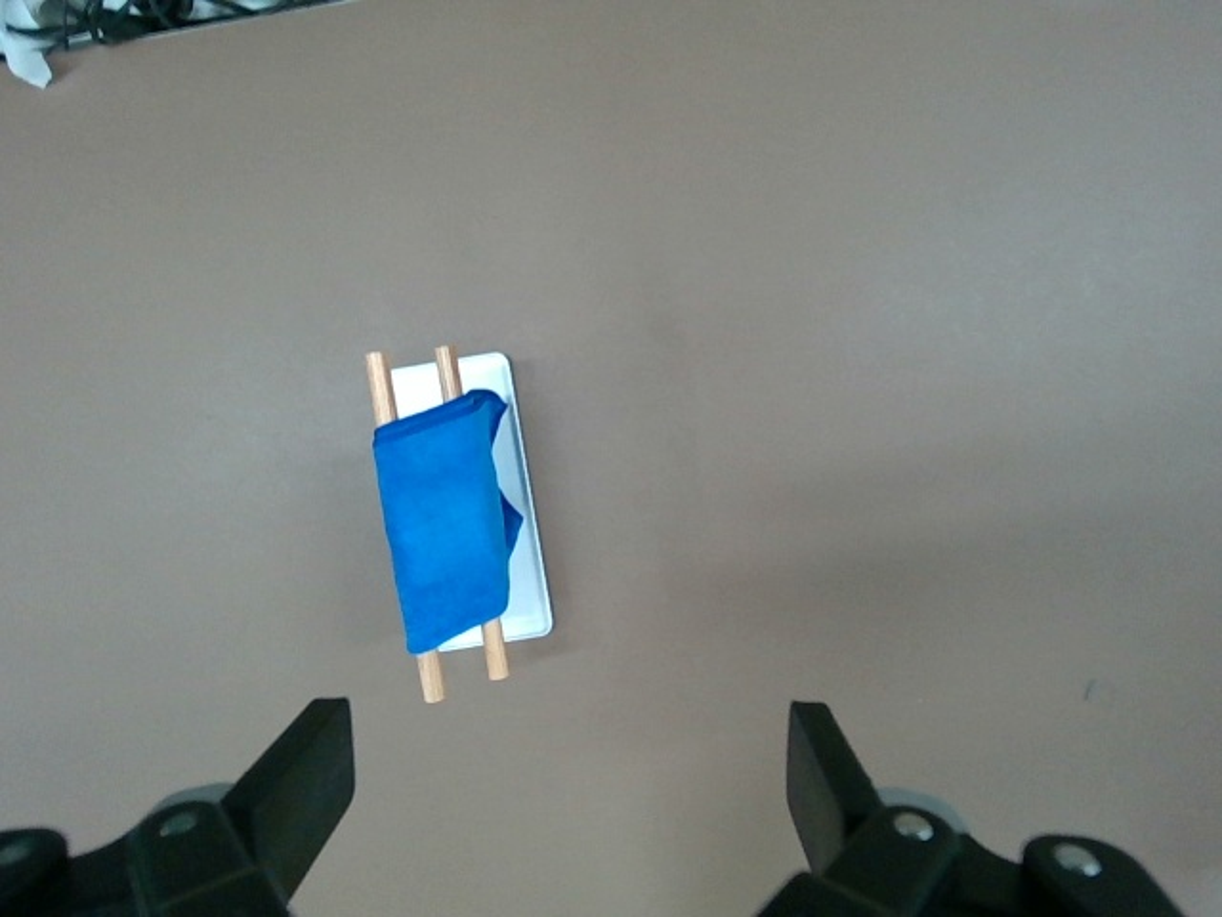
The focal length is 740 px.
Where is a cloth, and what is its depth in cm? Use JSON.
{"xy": [451, 524], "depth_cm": 49.2}
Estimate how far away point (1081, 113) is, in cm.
60.7
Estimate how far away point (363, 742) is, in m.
0.640
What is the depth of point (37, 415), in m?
0.626
